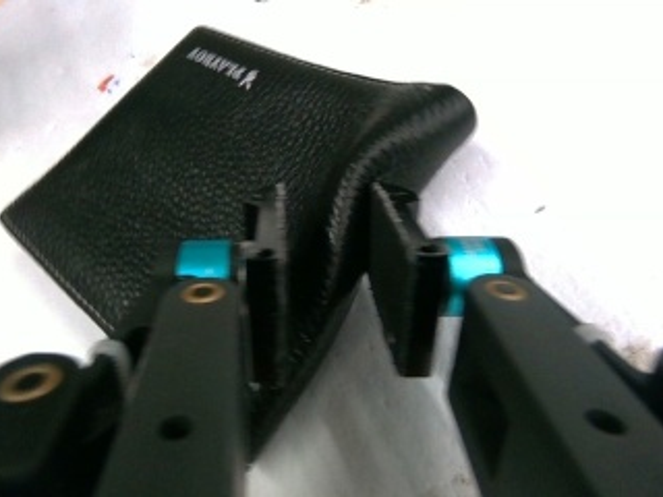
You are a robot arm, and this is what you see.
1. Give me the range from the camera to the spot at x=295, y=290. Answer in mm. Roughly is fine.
95 millimeters
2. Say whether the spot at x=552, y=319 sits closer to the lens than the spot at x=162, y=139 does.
yes
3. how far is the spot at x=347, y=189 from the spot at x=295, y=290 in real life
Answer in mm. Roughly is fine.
25 millimeters
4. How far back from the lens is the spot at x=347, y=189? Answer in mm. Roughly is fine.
98 millimeters
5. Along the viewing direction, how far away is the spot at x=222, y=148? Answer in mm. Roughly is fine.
120 millimeters
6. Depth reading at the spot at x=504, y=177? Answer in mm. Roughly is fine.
119 millimeters
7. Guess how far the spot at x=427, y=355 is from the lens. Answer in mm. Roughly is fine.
83 millimeters
